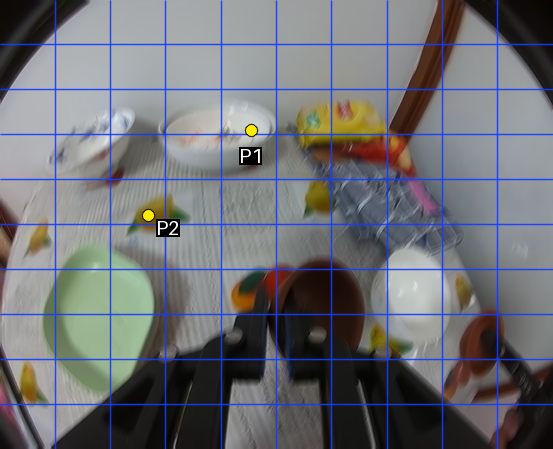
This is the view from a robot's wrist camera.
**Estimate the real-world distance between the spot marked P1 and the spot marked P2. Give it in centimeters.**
23.8

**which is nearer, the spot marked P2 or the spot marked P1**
spot marked P2

